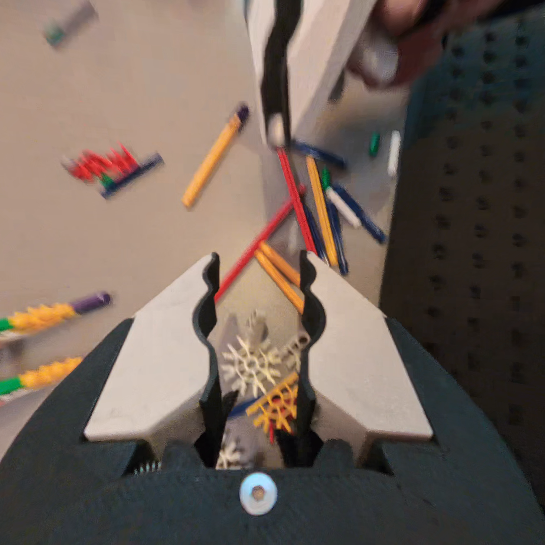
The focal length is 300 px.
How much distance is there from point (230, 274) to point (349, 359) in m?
0.14

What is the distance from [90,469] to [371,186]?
0.23 m

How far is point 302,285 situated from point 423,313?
9.9 cm

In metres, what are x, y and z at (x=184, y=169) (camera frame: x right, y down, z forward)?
(-0.070, -0.081, 0.241)

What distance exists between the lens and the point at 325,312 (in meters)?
0.10

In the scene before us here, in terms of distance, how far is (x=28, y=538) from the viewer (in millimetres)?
44

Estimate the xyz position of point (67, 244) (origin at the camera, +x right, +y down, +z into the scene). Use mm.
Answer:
(-153, -20, 220)

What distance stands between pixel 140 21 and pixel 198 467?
377 millimetres

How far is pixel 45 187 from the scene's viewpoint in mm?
235

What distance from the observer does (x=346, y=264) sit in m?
0.21

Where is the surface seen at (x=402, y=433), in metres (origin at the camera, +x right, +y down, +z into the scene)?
(0.027, 0.034, 0.061)

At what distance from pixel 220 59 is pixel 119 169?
0.14 m

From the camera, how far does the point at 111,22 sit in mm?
290

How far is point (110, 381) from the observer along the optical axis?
0.230 feet

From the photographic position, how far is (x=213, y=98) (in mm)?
262

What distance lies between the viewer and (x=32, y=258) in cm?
21.6

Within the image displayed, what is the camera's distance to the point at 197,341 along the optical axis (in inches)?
3.24
